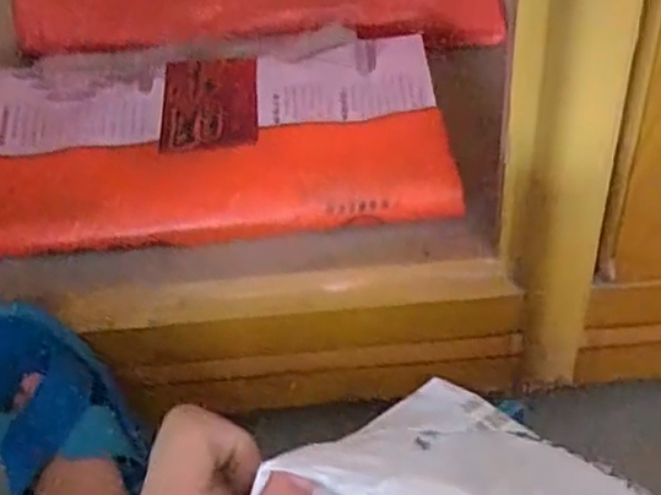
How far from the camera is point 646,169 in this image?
1.358 feet

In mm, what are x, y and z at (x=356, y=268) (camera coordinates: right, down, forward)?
(16, 13, 498)

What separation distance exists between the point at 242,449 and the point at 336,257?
268 mm

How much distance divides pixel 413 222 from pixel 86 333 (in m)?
0.21

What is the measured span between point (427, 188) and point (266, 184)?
0.331 ft

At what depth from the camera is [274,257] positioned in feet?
1.65

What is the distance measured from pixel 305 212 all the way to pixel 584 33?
0.683ft

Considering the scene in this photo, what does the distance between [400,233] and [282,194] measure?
7.8 centimetres

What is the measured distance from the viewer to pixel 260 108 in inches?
20.62

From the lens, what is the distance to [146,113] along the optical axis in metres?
0.53

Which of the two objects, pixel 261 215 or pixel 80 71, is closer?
pixel 261 215

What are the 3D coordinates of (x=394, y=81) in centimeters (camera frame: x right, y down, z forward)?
(4.2, -11.0, 53.5)

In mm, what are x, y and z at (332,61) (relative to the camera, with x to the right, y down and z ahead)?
(2, -125, 544)

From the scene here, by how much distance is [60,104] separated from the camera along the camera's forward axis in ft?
1.76

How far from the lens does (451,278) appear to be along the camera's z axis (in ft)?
1.62

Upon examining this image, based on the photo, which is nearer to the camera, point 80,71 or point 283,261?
point 283,261

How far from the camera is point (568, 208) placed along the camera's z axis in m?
0.43

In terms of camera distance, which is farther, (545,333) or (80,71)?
(80,71)

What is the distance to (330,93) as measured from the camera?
529 mm

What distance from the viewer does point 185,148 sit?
519 mm

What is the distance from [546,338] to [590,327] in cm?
4.3
